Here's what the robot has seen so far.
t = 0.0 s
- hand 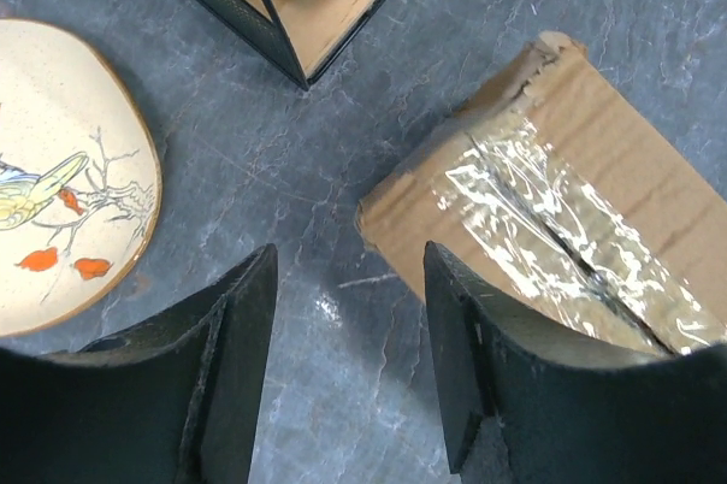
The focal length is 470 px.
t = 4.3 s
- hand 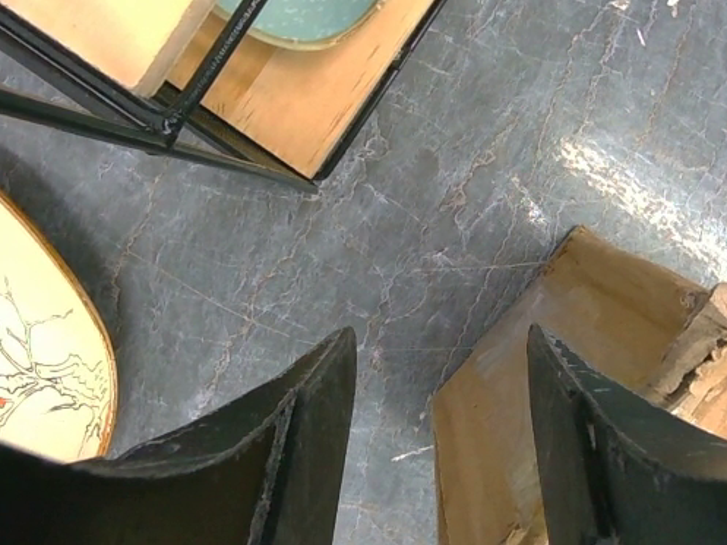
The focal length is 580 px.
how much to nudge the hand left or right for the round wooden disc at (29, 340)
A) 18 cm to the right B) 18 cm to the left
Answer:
B
